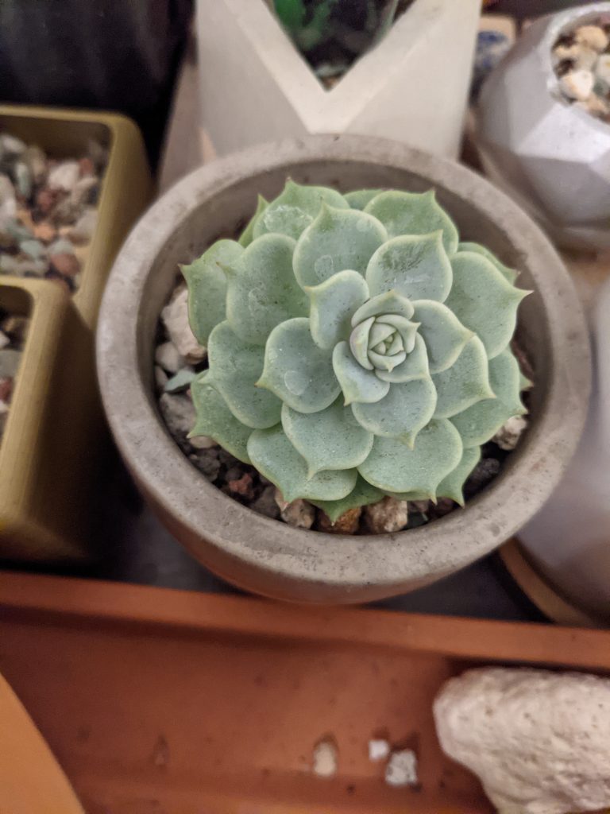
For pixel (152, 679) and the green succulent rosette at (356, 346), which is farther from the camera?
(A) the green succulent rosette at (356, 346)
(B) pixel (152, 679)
B
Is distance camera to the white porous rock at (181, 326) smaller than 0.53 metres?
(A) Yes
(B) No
A
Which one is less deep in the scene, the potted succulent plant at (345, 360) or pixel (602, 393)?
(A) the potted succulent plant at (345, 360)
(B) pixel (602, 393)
A
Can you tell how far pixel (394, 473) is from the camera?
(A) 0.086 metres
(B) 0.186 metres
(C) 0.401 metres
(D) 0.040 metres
B
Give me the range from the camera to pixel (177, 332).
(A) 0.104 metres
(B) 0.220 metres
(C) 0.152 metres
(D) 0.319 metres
B
